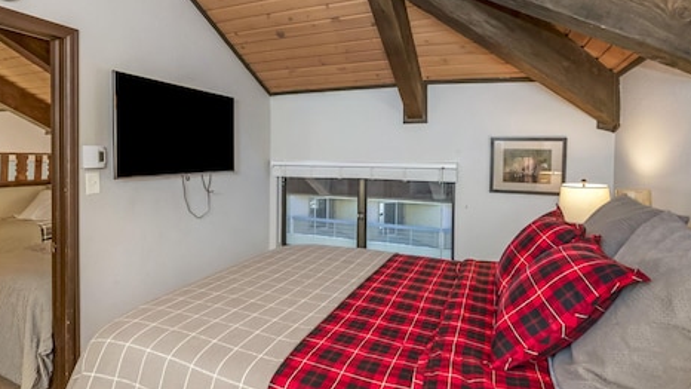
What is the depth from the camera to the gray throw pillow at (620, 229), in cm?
159.7
